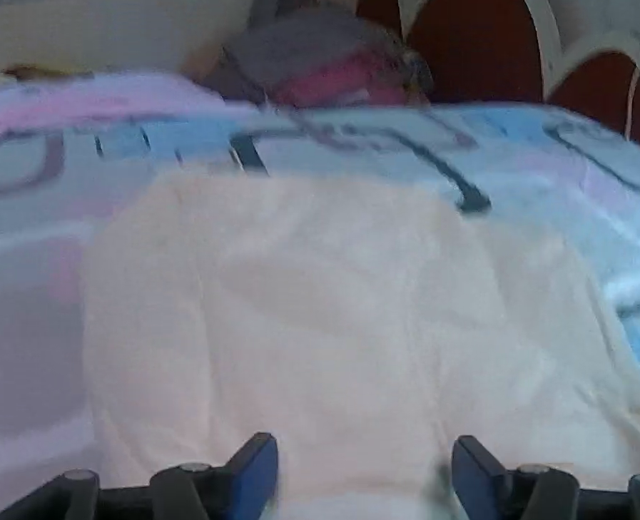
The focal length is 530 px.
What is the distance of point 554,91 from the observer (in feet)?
4.267

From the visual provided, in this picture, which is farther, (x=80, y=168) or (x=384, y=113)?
(x=384, y=113)

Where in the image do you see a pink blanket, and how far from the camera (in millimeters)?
(22, 114), 701 millimeters

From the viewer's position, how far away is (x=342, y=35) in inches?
62.29

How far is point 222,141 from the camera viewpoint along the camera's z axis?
62.5 cm

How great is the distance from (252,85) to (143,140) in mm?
1047

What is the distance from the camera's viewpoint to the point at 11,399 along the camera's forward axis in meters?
0.250

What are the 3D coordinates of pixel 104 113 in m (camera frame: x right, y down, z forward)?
(-0.320, -0.222, 0.723)

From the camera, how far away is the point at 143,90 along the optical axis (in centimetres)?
82.3

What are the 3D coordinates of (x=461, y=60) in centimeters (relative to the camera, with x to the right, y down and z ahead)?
(43.4, -64.4, 157.2)

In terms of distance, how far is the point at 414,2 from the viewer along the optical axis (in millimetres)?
1715

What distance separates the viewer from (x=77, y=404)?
258mm

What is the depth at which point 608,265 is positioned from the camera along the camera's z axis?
0.485 meters

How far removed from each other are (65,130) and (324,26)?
1.228 meters

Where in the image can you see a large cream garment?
[344, 321]

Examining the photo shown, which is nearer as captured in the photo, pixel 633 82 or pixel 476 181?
pixel 476 181

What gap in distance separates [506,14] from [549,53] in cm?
20.1

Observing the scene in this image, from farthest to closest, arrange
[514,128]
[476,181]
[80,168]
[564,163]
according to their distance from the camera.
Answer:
[514,128], [564,163], [476,181], [80,168]

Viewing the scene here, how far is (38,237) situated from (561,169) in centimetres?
66.3

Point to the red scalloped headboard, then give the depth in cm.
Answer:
(479, 27), 148.3 cm
